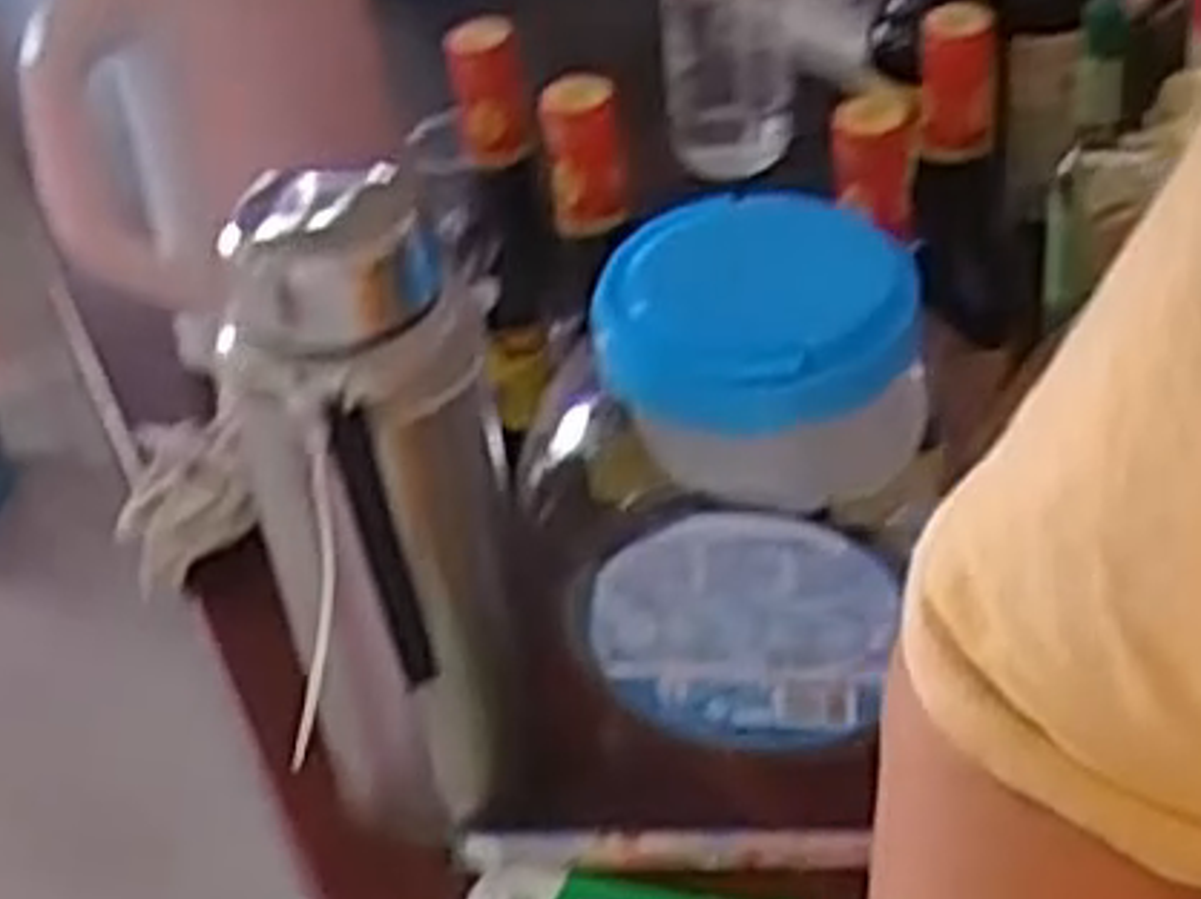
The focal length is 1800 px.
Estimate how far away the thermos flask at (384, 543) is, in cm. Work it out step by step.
Opposite edges: (324, 170), (414, 837)
Real size ~ 24.6 cm
Size in the image = sqrt((414 - 324)**2 + (837 - 170)**2) = 673 px
Depth = focal length * real size / size in the image = 1800 * 24.6 / 673 = 65.8 cm
